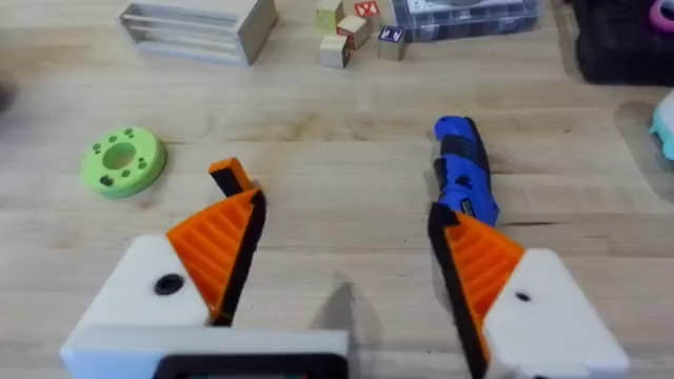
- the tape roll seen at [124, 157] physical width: 9 centimeters
